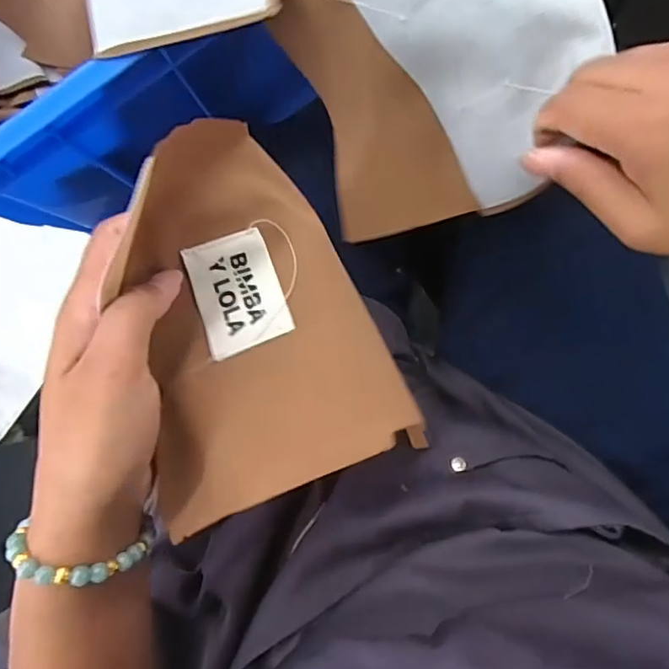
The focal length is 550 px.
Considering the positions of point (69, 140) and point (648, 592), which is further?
point (69, 140)

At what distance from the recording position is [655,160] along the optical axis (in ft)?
0.69

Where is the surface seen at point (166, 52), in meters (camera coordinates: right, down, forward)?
(-0.110, -0.184, 0.359)

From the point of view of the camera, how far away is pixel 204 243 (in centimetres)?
26.8

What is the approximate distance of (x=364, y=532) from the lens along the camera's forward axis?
1.025 feet

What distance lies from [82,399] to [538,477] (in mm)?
240

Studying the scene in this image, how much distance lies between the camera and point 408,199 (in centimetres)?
37.8

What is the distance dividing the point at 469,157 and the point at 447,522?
213mm

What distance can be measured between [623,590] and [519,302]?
232 mm

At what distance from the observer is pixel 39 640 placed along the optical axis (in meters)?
0.24

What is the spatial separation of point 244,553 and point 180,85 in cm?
32.2

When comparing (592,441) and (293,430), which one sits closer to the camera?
(293,430)

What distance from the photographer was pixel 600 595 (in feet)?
0.72

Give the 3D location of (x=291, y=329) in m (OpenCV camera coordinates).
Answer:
(-0.021, -0.002, 0.264)

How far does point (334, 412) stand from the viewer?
0.824 feet

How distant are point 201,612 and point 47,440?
16.8cm

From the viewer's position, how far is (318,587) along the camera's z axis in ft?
1.01

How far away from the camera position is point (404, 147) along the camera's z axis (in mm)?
370

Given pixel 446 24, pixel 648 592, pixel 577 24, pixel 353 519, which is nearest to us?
pixel 648 592

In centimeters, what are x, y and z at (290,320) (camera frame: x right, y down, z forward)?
(-2.1, -0.7, 26.5)

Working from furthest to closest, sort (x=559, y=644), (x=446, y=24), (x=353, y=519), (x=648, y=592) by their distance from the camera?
(x=353, y=519)
(x=446, y=24)
(x=648, y=592)
(x=559, y=644)

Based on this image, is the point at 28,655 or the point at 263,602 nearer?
the point at 28,655

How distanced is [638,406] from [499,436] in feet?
0.37
